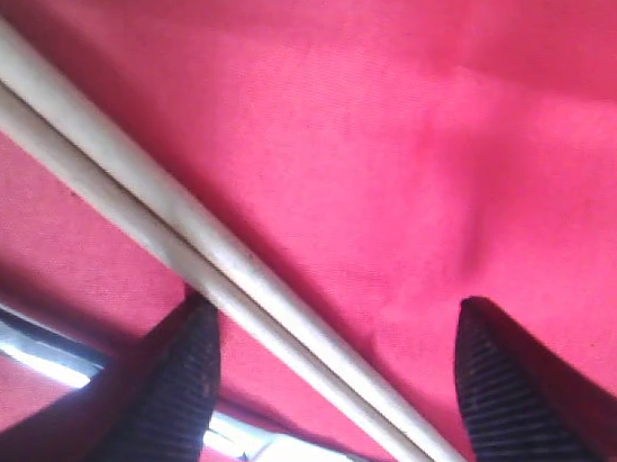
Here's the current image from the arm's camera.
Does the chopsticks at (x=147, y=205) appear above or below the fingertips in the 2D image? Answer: above
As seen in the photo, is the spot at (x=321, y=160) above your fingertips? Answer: yes
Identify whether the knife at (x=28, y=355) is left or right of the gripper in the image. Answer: left
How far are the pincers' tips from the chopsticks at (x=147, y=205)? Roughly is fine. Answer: around 0.05 meters
